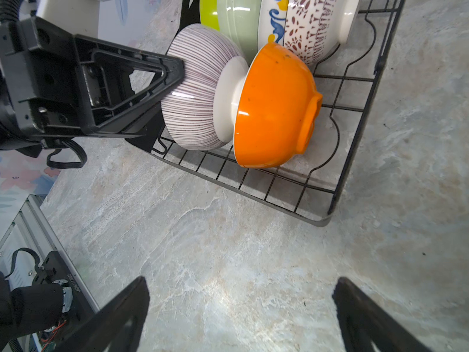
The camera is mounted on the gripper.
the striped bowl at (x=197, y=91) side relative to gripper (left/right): Left
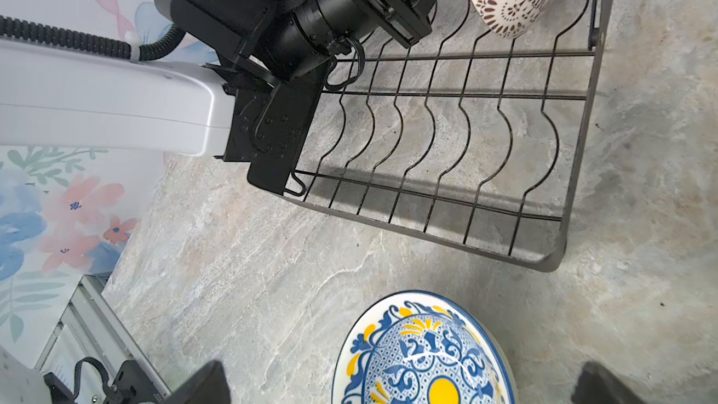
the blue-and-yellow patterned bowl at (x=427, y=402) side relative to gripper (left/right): Right
